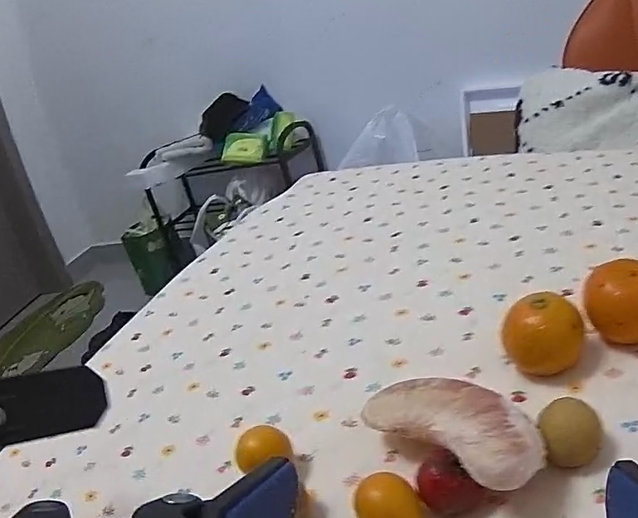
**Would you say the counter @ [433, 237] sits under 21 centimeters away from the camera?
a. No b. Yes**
a

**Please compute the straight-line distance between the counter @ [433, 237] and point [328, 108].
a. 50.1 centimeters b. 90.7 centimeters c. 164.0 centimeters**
c

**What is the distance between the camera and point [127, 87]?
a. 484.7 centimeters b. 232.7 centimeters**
b

